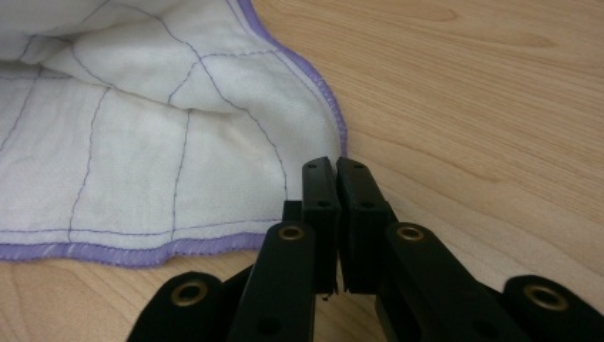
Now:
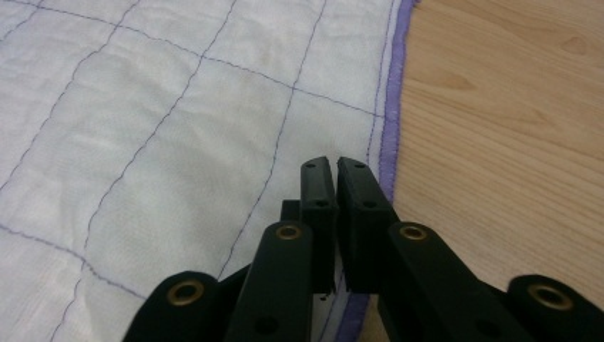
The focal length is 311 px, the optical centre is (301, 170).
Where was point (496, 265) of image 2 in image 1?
[597, 183]
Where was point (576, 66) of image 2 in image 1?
out of view
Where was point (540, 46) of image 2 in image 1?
out of view
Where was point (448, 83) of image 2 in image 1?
[528, 43]
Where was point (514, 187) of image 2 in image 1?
out of view
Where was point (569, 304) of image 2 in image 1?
on the gripper
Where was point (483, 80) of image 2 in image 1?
[561, 38]
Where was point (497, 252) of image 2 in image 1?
[597, 174]
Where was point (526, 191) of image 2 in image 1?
out of view
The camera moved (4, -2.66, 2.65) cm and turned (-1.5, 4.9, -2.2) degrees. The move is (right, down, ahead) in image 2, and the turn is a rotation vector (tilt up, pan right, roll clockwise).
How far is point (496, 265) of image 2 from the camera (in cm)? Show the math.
In image 1: (597, 183)
Lens distortion: small
Without the rotation = (597, 183) rotated by (1.5, -4.9, 2.2) degrees = (549, 184)
Disparity in y = 184 - 265 = -81 px
Pixels from centre = 184 - 170 = 14 px
Depth = (focal length × move down - pixels from centre × move ahead) / disparity = (311 × (-2.66) - 14 × 2.65) / (-81) = (-827.26 - 37.1) / (-81) = -864.36 / (-81) = 10.7 cm
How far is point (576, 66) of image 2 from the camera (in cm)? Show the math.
In image 1: out of view, so can't triangulate
Depth by eye ≈ 15.3 cm
